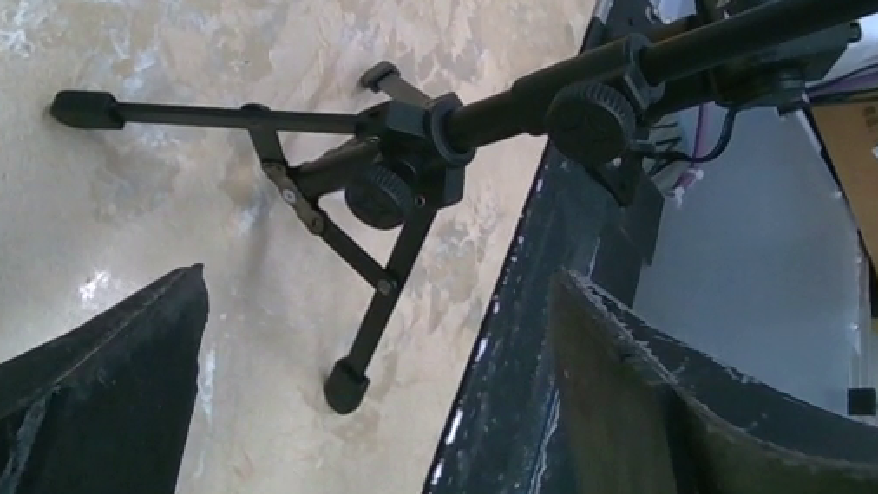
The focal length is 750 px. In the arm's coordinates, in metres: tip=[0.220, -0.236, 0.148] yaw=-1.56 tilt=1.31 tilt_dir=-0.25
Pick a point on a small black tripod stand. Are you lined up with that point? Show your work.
Small black tripod stand: pixel (748, 13)
Going straight down, the gripper lands at: (87, 347)
Offset right in the picture ≈ 0.069 m
Offset up in the picture ≈ 0.068 m
Picture right, in the arm's axes = (cos(yaw), sin(yaw)) = (cos(-1.56), sin(-1.56)) = (0.011, -1.000)
Picture up, in the arm's axes = (-sin(yaw), cos(yaw)) = (1.000, 0.011)
Move = offset right × picture right + offset up × picture up = 0.069 × (0.011, -1.000) + 0.068 × (1.000, 0.011) = (0.069, -0.068) m
Target = tip + move = (0.220, -0.236) + (0.069, -0.068) = (0.289, -0.304) m
Distance to move = √(0.069² + (-0.068)²) = 0.097 m
Lined up (within 0.02 m)? 0.097 ≥ 0.02, so no
